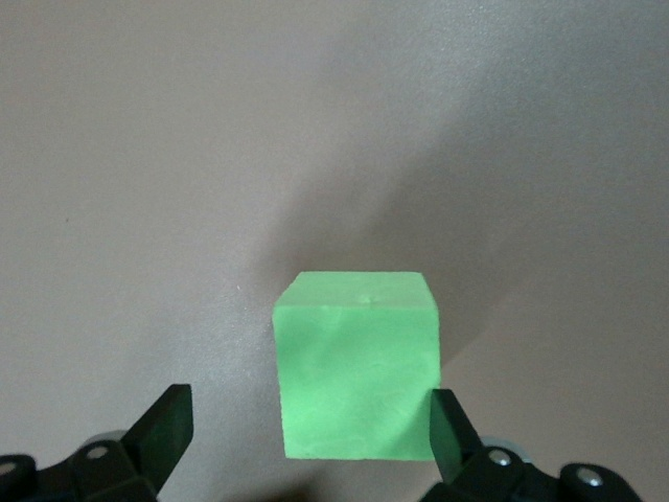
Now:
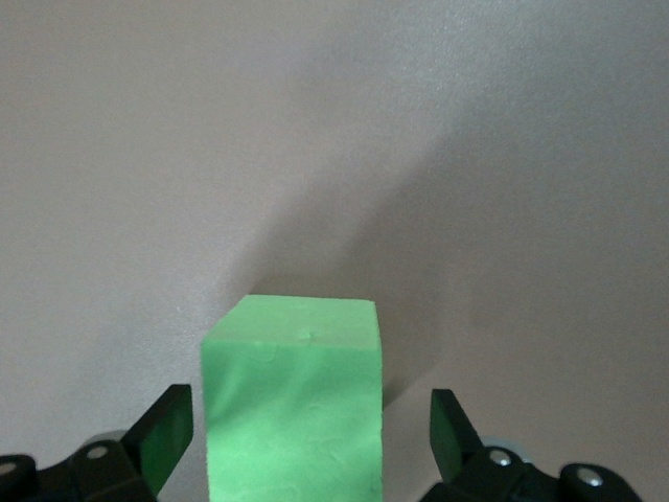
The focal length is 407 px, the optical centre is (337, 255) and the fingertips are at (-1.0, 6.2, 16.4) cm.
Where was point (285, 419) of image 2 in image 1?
[351, 377]
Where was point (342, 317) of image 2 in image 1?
[395, 285]
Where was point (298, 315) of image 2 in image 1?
[354, 285]
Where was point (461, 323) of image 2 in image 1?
[506, 291]
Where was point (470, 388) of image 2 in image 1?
[518, 352]
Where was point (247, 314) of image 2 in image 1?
[307, 286]
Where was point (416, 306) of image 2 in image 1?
[462, 276]
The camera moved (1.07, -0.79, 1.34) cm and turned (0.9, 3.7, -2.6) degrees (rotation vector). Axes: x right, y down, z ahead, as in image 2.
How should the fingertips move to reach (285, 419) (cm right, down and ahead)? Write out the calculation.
In image 1: (351, 377)
Lens distortion: small
Without the rotation = (351, 377) rotated by (-0.9, -3.7, 2.6) degrees = (319, 384)
Parallax in y = 384 − 419 = -35 px
Pixels from centre = 384 − 255 = 129 px
Depth = (focal length × move down − pixels from centre × move ahead) / parallax = (407 × (-0.79) − 129 × 1.34) / (-35) = (-321.53 − 172.86) / (-35) = -494.39 / (-35) = 14.1 cm
Right of the camera = (x − centre x) × depth / focal length = (285 − 337) × 14.1 / 407 = -1.8 cm
Down from the camera = (y − centre y) × depth / focal length = (419 − 255) × 14.1 / 407 = 5.7 cm
From the fingertips = (right, down, depth) − fingertips = (-1.8, 5.7, 14.1) − (-1.0, 6.2, 16.4) = (-0.8, -0.5, -2.3) cm
Would the fingertips close on that exact spot? yes
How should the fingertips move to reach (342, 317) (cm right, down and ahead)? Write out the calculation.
In image 1: (395, 285)
Lens distortion: small
Without the rotation = (395, 285) rotated by (-0.9, -3.7, 2.6) degrees = (367, 293)
Parallax in x = 367 − 342 = 25 px
Pixels from centre = 367 − 337 = 30 px
Depth = (focal length × move right − pixels from centre × move ahead) / parallax = (407 × 1.07 − 30 × 1.34) / 25 = (435.49 − 40.2) / 25 = 395.29 / 25 = 15.8 cm
Right of the camera = (x − centre x) × depth / focal length = (342 − 337) × 15.8 / 407 = 0.2 cm
Down from the camera = (y − centre y) × depth / focal length = (317 − 255) × 15.8 / 407 = 2.4 cm
From the fingertips = (right, down, depth) − fingertips = (0.2, 2.4, 15.8) − (-1.0, 6.2, 16.4) = (1.2, -3.8, -0.6) cm
Would the fingertips close on that exact spot? no
